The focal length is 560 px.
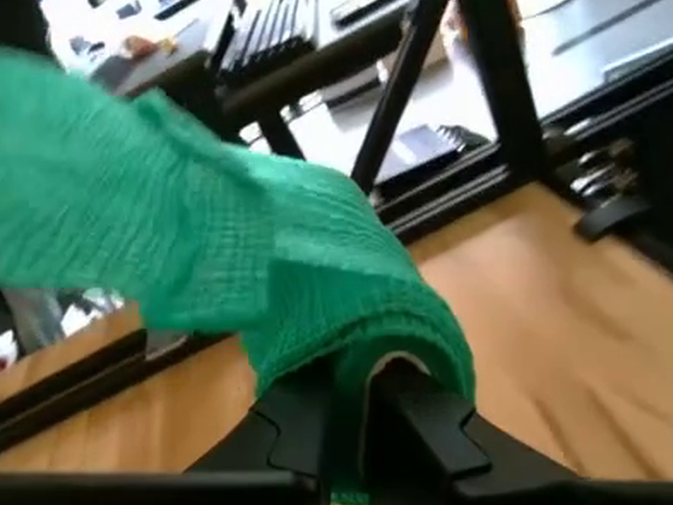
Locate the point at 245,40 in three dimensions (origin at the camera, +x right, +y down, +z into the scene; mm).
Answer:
(-154, -354, 925)

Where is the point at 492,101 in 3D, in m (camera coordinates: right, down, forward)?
(0.143, -0.139, 0.535)

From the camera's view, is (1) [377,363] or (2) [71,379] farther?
(2) [71,379]

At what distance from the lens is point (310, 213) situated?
0.115 m

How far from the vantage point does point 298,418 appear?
70 millimetres

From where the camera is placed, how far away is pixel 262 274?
0.345ft

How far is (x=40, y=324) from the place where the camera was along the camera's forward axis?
2.043 m

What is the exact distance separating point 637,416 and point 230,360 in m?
0.357

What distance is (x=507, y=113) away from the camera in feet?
1.783

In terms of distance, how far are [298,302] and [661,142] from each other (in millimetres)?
602

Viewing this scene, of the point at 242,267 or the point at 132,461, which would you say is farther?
the point at 132,461

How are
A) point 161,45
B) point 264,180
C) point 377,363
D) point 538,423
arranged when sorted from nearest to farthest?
1. point 377,363
2. point 264,180
3. point 538,423
4. point 161,45

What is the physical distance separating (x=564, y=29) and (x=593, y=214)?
2331 mm

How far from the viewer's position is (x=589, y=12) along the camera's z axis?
2.513 meters

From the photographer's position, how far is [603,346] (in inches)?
15.65

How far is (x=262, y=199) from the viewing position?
0.116 metres

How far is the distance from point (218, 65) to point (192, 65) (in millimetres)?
56

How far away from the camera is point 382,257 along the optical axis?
0.104 meters

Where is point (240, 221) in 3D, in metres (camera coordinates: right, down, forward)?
(-0.020, -0.006, 0.113)

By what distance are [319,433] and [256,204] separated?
0.199ft

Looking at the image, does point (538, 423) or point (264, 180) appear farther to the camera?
point (538, 423)

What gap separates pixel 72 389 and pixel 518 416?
1.603ft

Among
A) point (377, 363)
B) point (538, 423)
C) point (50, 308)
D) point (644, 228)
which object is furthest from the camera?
point (50, 308)
